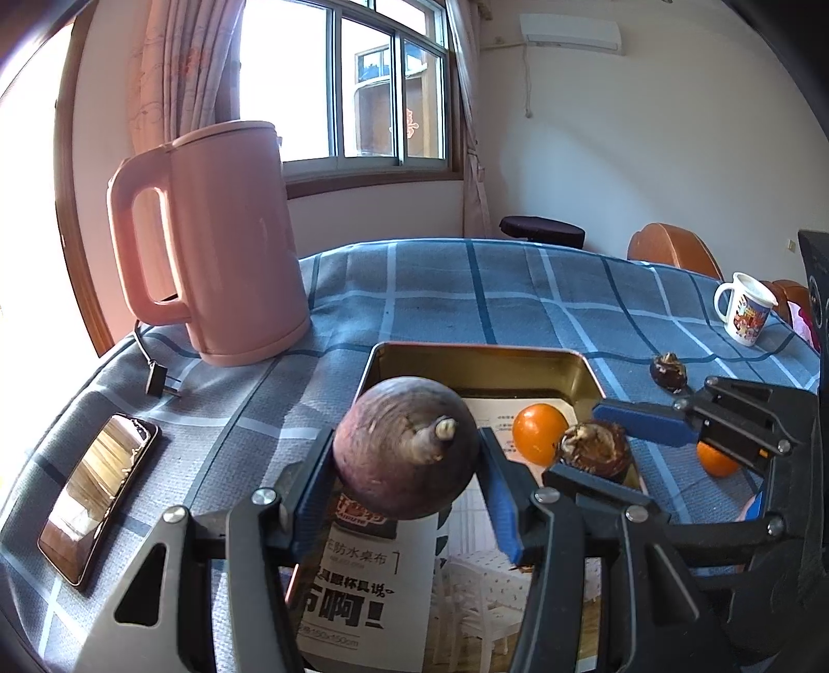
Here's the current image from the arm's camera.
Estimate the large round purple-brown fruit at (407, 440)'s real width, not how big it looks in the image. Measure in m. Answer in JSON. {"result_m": 0.045}
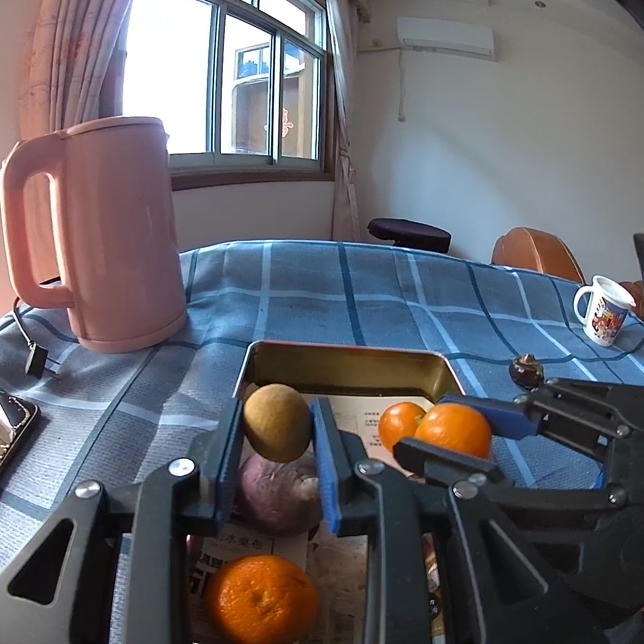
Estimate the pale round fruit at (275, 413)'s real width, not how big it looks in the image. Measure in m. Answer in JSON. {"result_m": 0.024}
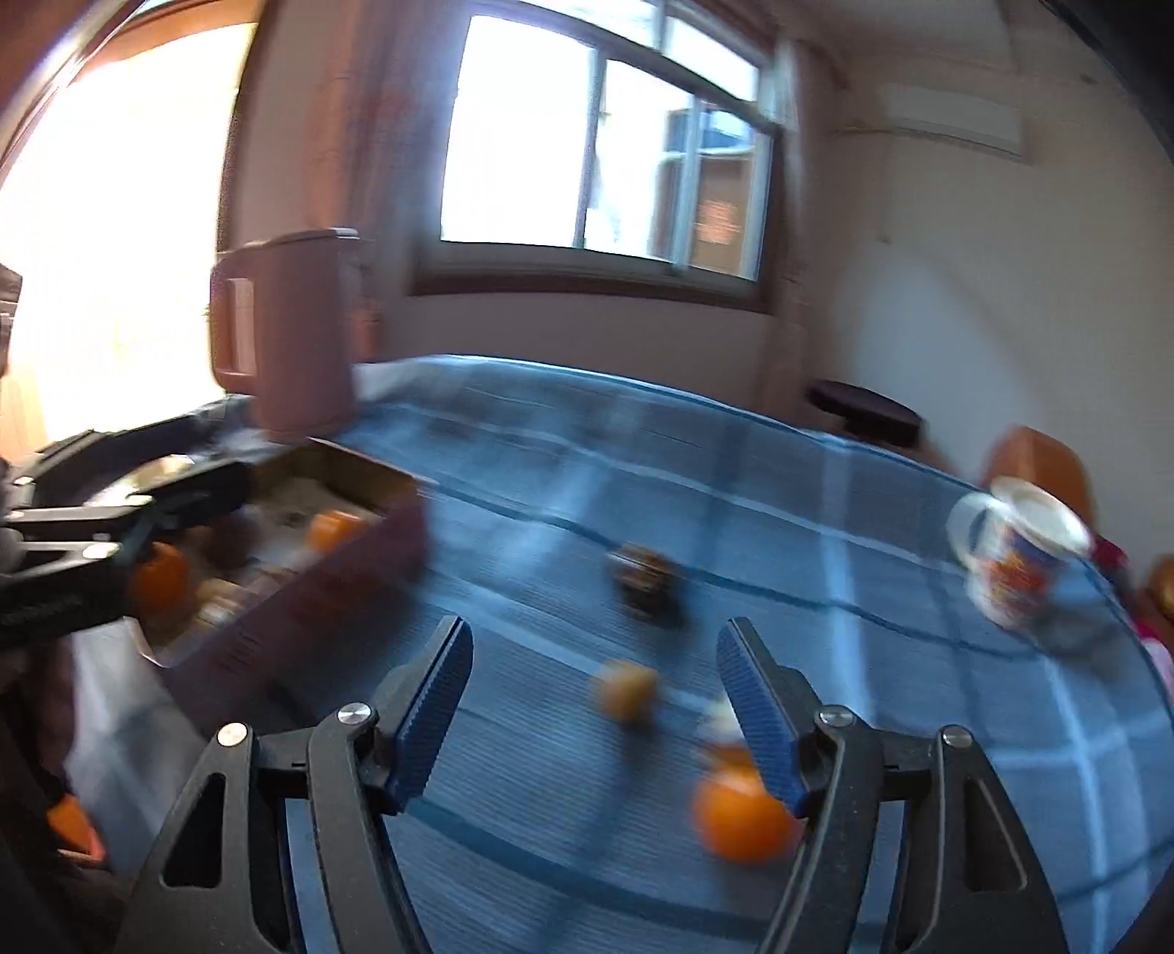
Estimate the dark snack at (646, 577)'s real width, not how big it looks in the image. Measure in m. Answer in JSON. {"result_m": 0.043}
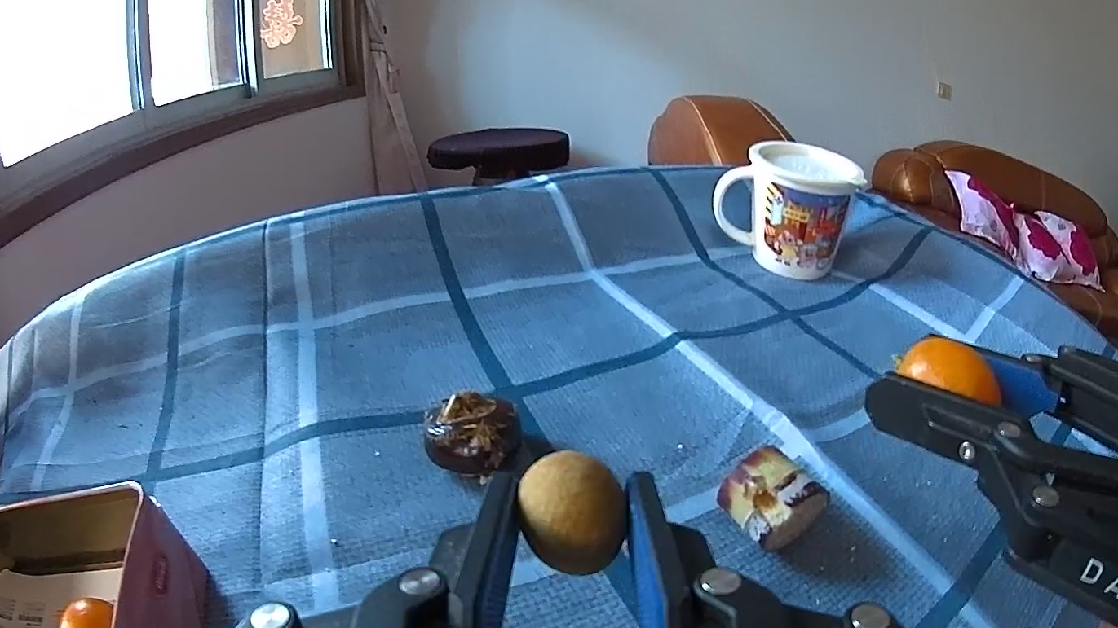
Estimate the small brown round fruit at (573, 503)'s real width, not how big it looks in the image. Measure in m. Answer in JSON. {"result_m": 0.023}
